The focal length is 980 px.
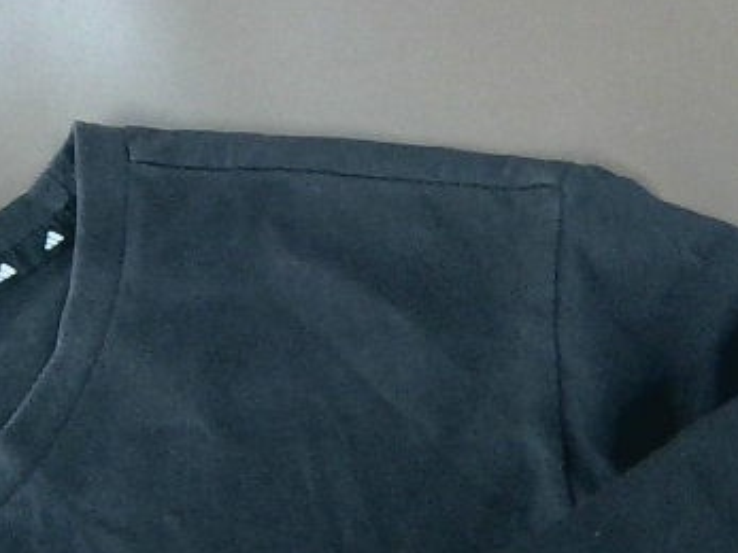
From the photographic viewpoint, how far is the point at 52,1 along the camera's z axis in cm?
31.3

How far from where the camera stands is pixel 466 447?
0.822ft

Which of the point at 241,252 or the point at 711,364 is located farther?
the point at 241,252

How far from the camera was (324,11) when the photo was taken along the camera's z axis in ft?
0.958

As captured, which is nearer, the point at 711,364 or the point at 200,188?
the point at 711,364

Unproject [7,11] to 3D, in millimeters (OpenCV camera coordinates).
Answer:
(-117, -86, 316)

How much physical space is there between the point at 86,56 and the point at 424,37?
106 millimetres

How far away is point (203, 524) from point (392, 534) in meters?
0.052

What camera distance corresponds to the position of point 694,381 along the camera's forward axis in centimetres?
24.0

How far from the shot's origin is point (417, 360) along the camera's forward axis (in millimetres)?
258

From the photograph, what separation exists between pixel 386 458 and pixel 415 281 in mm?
47

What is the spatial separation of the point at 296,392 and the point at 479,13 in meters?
0.117

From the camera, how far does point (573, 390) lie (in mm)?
246

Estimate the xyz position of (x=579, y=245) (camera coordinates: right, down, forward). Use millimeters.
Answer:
(53, -8, 254)

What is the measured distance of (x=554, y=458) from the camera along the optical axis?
244 mm

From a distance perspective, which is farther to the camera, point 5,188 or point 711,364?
point 5,188

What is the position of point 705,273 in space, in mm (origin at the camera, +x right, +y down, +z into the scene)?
(80, -1, 243)

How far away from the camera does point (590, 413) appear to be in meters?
0.244

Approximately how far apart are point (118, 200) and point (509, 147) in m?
0.110

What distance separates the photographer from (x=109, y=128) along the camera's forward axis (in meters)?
0.283

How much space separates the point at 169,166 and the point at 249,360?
6.1cm
